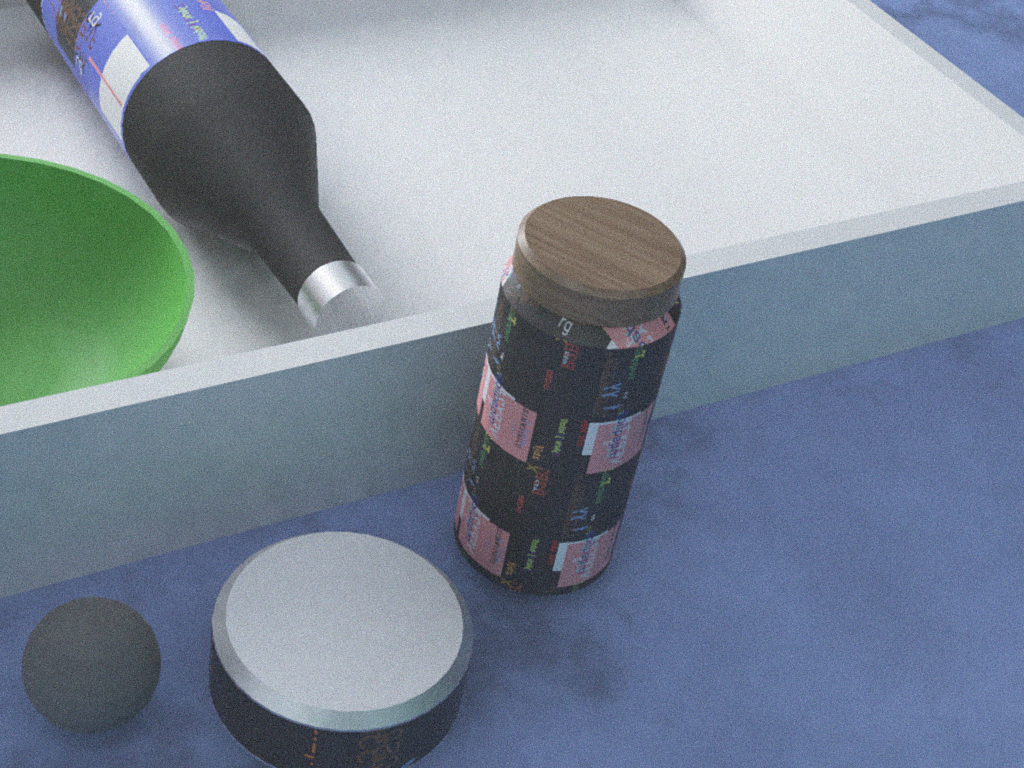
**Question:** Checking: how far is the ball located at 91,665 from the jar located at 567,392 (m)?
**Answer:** about 0.171 m

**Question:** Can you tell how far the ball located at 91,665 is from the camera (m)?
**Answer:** about 0.508 m

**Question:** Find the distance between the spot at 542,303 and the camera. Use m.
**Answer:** about 0.530 m

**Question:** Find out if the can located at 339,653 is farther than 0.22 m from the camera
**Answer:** yes

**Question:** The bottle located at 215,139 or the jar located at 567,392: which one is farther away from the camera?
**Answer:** the bottle

